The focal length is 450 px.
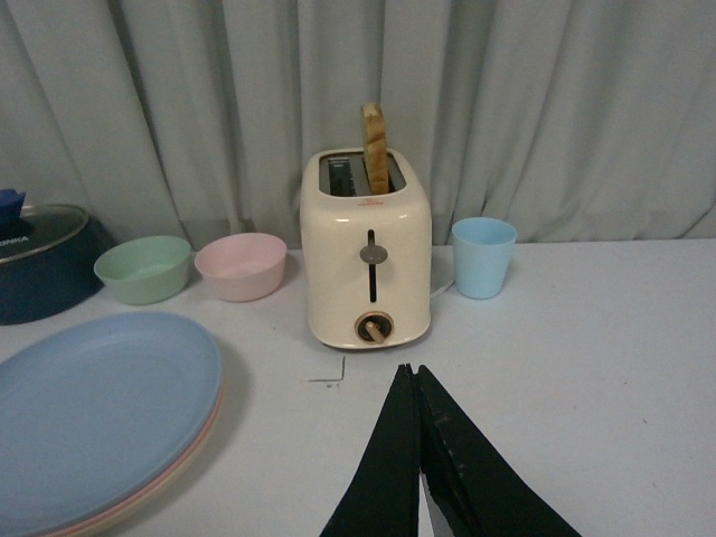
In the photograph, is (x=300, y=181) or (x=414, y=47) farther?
(x=300, y=181)

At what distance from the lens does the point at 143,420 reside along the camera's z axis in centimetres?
40.1

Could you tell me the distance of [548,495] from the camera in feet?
1.114

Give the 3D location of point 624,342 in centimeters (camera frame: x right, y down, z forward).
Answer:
(29.3, 7.6, 48.7)

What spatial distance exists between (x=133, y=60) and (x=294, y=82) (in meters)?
0.199

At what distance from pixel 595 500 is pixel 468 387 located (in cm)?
13.8

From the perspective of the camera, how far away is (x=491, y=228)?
22.41 inches

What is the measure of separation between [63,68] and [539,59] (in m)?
0.553

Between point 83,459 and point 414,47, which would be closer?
point 83,459

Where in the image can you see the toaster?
(366, 252)

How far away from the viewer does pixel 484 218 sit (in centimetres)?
57.0

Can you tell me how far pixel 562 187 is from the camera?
619 mm

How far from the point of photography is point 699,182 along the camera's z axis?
2.026 feet

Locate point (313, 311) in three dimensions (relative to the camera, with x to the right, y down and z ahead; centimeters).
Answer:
(-4.7, 3.9, 46.5)

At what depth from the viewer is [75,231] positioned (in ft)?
1.844

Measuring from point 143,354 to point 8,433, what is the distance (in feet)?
0.421

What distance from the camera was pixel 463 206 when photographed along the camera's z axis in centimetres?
62.7
